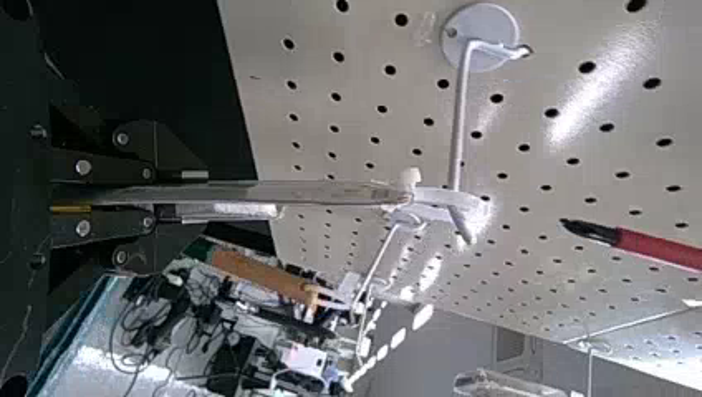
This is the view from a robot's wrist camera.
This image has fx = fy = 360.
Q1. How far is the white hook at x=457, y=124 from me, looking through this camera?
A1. 13.8 cm from the camera.

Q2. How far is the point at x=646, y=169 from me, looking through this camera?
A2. 19.8 cm from the camera.

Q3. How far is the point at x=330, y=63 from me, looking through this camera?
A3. 20.0 cm from the camera.

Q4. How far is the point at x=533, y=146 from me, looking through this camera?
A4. 20.8 cm from the camera.

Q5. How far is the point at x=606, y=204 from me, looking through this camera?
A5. 22.9 cm from the camera.

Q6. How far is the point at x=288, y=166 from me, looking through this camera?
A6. 29.7 cm from the camera.

